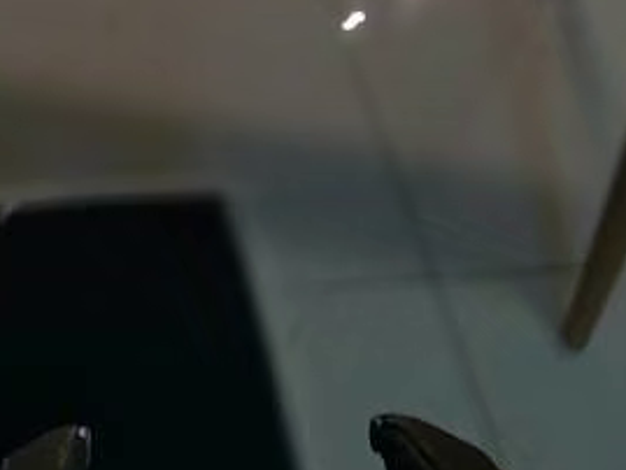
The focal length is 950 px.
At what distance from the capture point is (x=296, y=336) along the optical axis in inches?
36.06

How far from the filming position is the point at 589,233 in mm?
1077

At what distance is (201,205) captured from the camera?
3.234 ft

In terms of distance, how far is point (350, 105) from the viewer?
1.123 meters

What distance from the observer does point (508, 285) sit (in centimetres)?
100.9

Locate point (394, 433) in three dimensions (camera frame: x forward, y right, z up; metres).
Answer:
(0.108, 0.009, -0.022)

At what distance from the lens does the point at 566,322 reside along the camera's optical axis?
979mm

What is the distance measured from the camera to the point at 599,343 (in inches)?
38.97

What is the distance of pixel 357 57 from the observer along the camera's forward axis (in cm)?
118.0

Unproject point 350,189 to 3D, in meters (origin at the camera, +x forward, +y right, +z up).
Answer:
(1.044, 0.037, 0.047)

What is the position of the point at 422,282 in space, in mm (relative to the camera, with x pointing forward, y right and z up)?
(988, 108, -50)

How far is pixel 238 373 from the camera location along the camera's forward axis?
87.7 cm
